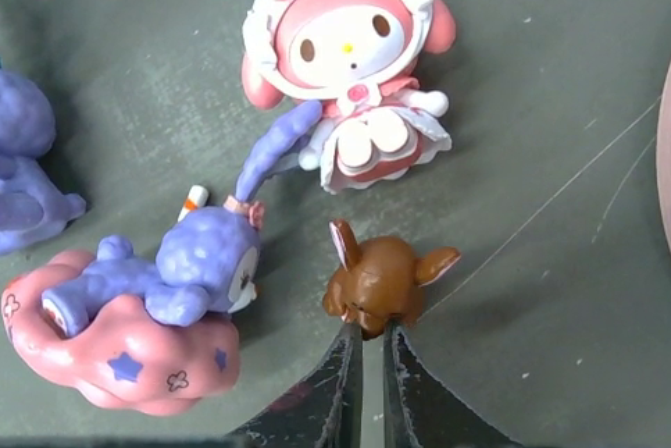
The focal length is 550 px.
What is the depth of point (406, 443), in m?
0.074
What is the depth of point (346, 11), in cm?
13.5
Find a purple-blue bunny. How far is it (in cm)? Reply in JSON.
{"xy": [2, 195], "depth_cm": 15.7}
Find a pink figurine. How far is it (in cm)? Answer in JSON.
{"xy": [338, 28], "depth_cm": 13.6}
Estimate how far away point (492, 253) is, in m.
0.168
